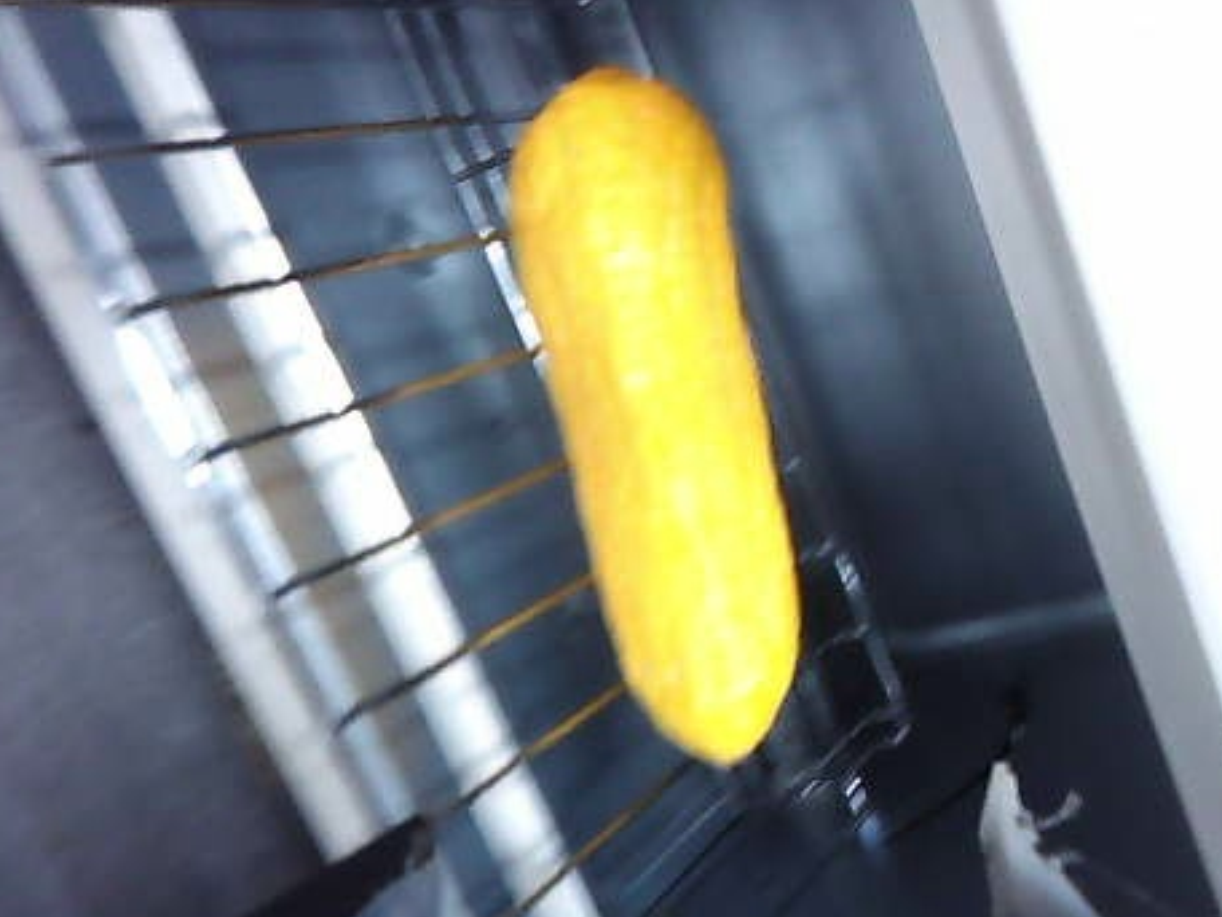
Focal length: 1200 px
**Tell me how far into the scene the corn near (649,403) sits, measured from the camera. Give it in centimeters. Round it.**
About 22cm.

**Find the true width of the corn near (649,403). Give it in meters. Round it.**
It measures about 0.04m.

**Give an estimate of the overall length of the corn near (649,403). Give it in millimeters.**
Somewhere around 131mm.

